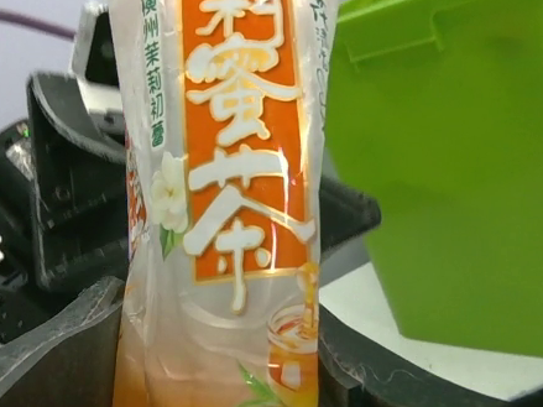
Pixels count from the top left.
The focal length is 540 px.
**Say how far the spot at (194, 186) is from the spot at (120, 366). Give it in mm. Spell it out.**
forty-three millimetres

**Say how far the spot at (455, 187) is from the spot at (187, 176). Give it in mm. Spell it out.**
four hundred sixty-two millimetres

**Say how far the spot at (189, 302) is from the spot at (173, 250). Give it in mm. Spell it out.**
nine millimetres

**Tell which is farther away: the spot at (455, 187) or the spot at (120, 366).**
the spot at (455, 187)

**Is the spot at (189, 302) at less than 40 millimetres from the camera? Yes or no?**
no

